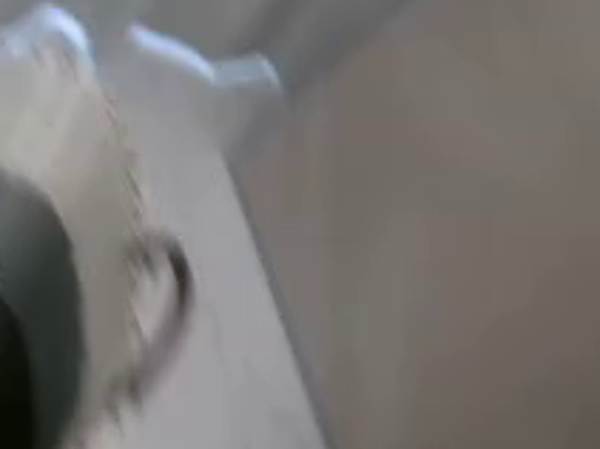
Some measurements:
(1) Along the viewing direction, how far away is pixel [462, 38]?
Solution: 125.7 cm
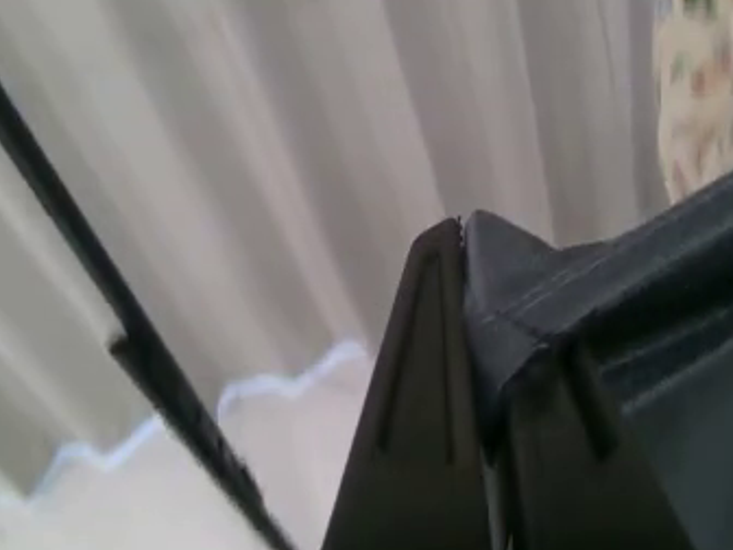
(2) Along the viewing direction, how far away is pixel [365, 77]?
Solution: 119.3 cm
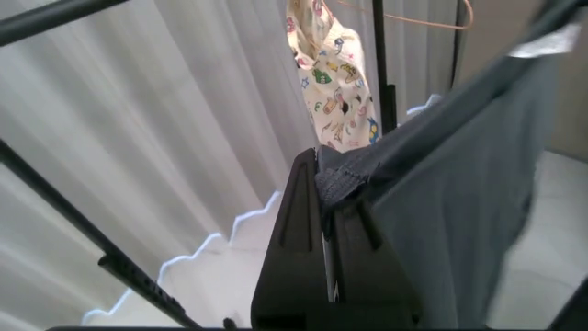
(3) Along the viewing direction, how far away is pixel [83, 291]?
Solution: 126.0 cm
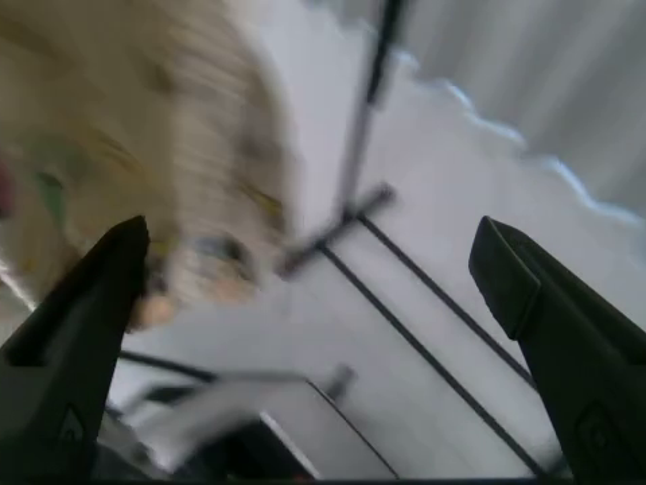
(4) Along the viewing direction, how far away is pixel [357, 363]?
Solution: 102.8 cm
